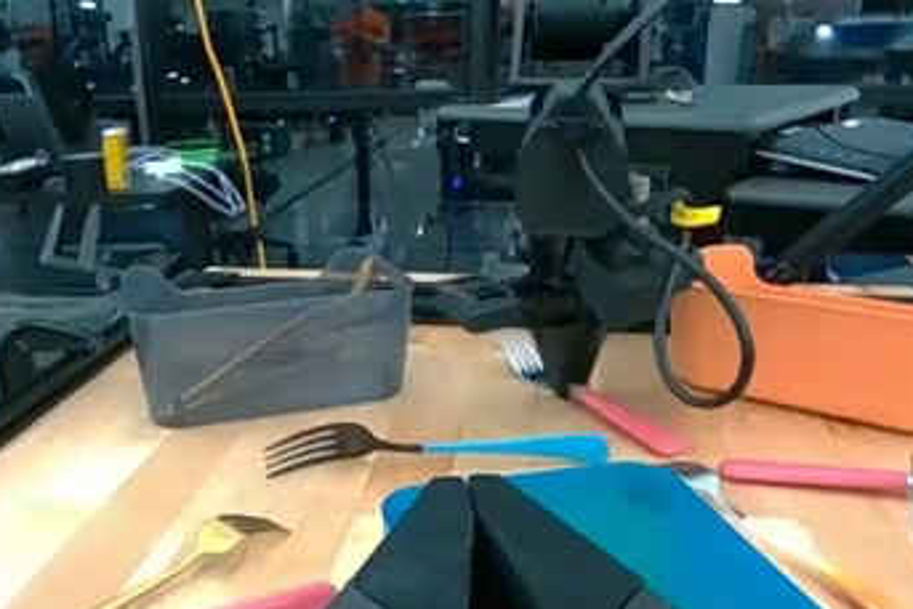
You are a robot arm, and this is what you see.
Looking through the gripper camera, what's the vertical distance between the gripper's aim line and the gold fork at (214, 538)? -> Down 0.170 m
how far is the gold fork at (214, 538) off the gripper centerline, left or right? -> Left 0.092 m
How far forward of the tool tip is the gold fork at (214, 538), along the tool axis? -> 0.269 m
